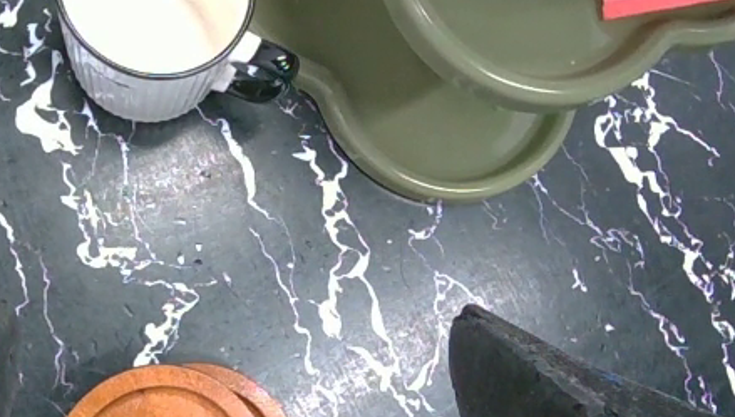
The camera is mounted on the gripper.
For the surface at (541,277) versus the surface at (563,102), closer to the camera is the surface at (563,102).
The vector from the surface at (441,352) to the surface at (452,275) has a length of two inches.
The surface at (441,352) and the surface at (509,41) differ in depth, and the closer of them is the surface at (509,41).
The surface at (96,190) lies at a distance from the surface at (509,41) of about nine inches.
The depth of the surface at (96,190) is fifteen inches.
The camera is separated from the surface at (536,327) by eighteen inches.
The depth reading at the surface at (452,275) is eighteen inches.
